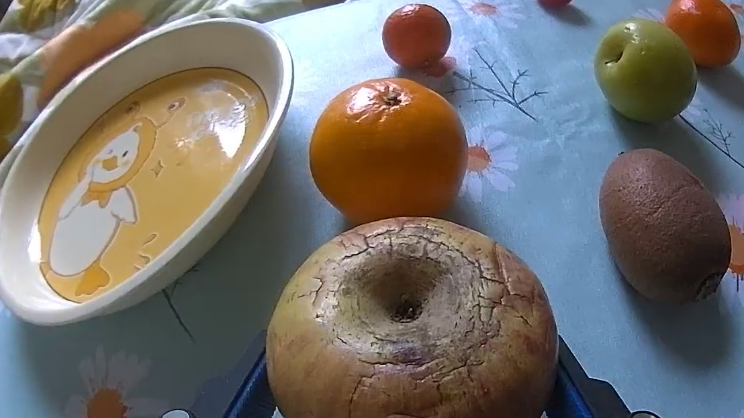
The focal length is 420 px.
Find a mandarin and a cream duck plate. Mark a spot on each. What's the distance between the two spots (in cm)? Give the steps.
Mandarin: pixel (387, 140), depth ≈ 13.1 cm
Cream duck plate: pixel (148, 155), depth ≈ 19.4 cm
Gap in the image plane ≈ 13.9 cm
Depth gap = 19.4 - 13.1 = 6.3 cm
Total distance = sqrt(gap in the image plane^2 + depth gap^2) = sqrt(13.9^2 + 6.3^2) = 15.3 cm
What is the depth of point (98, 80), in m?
0.208
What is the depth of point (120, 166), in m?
0.192
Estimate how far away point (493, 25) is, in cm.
24.4
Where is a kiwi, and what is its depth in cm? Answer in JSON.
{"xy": [667, 228], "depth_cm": 12.1}
